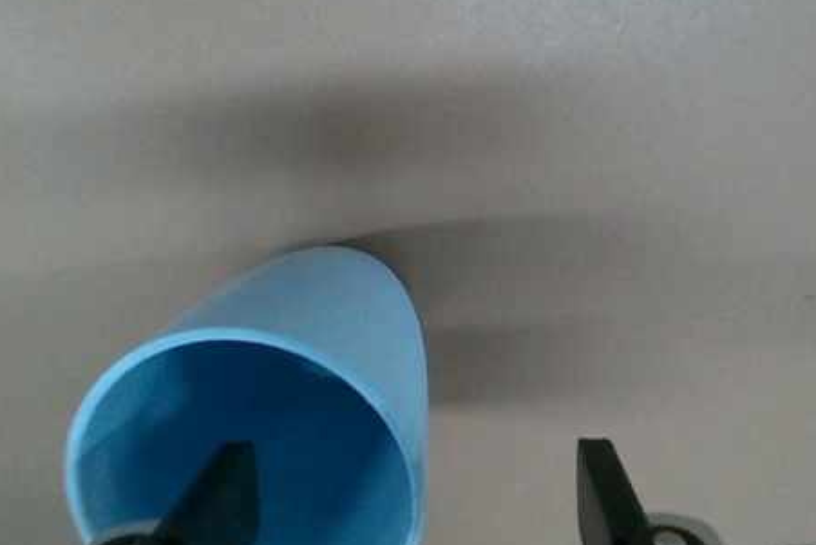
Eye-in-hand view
range to the light-blue cup from gripper tips ... 0.07 m
